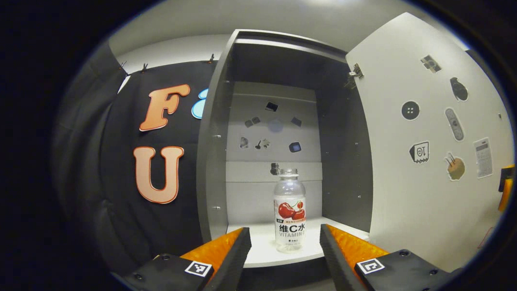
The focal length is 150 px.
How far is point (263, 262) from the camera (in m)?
0.22
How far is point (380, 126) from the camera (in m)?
0.29
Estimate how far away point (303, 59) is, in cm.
39.1
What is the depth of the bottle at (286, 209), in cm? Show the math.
Physical size ≈ 6.1 cm
Edges: (274, 209), (306, 209)
Size in the image = 306 − 274 = 32 px
Depth = focal length × physical size ÷ size in the image = 150 × 6.1 ÷ 32 = 28.6 cm
